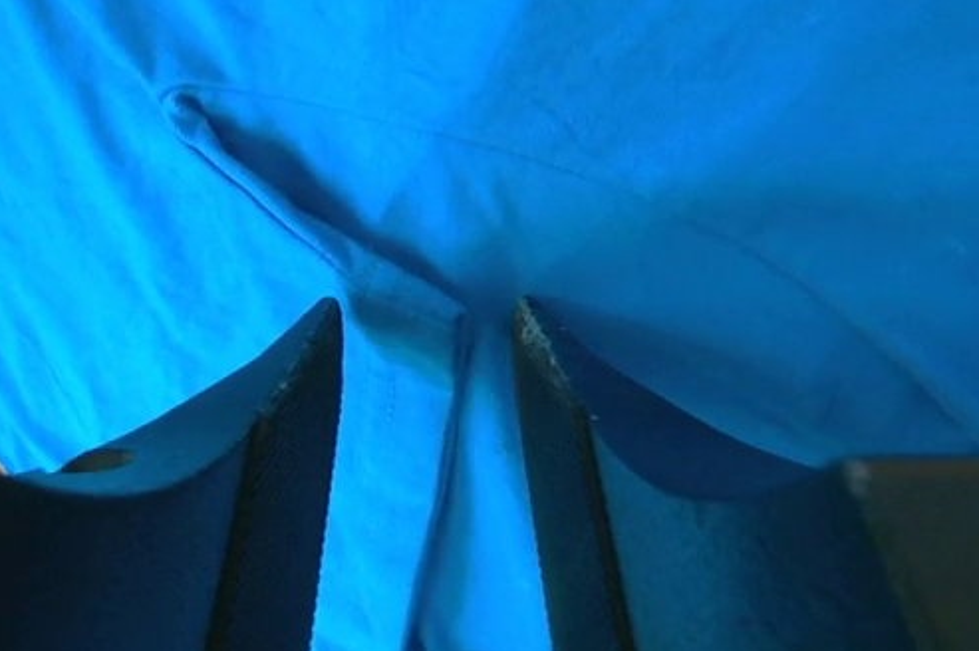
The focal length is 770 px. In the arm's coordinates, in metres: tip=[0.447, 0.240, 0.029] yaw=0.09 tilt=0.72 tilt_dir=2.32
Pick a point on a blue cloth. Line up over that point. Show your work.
Blue cloth: pixel (678, 40)
Going straight down, the gripper lands at: (446, 305)
Offset right in the picture ≈ 0.041 m
Offset up in the picture ≈ 0.055 m
Picture right, in the arm's axes = (cos(yaw), sin(yaw)) = (cos(0.09), sin(0.09)) = (0.996, 0.090)
Picture up, in the arm's axes = (-sin(yaw), cos(yaw)) = (-0.090, 0.996)
Move = offset right × picture right + offset up × picture up = 0.041 × (0.996, 0.090) + 0.055 × (-0.090, 0.996) = (0.036, 0.058) m
Target = tip + move = (0.447, 0.240) + (0.036, 0.058) = (0.483, 0.298) m
Distance to move = √(0.036² + 0.058²) = 0.068 m
Lined up to begin with (within 0.02 m)? 0.068 ≥ 0.02, so no
